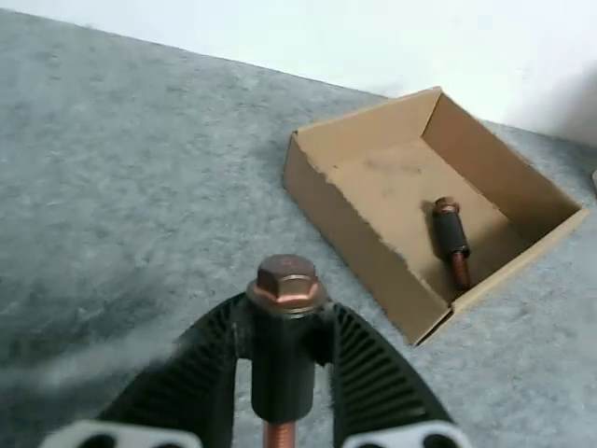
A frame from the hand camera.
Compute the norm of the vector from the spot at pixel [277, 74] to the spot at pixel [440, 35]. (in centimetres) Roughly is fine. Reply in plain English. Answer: The spot at pixel [277, 74] and the spot at pixel [440, 35] are 15 cm apart.
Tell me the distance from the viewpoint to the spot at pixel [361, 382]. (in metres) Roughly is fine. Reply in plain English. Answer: In this image, the depth of the spot at pixel [361, 382] is roughly 0.09 m.
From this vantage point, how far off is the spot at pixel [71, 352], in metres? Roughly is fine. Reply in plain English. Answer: From the lens, the spot at pixel [71, 352] is about 0.21 m away.
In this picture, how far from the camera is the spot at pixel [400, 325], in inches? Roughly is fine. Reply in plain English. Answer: The range from the camera to the spot at pixel [400, 325] is 10 in.
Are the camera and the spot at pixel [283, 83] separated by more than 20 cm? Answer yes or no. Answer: yes
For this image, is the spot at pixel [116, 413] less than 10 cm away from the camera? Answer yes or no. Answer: yes
